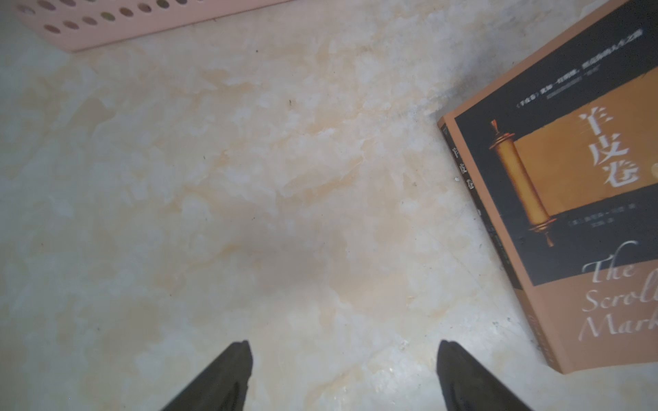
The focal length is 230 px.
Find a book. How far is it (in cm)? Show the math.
Position in the image: (551, 140)
Edge pixels: (548, 44), (548, 364)
Apparent size = 364 - 44 = 320 px
Physical size ≈ 21.0 cm
Distance from the camera = focal length · physical size / apparent size = 230 · 21.0 / 320 = 15.1 cm
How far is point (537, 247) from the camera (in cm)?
16.1
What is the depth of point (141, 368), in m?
0.173
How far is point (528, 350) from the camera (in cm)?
17.7
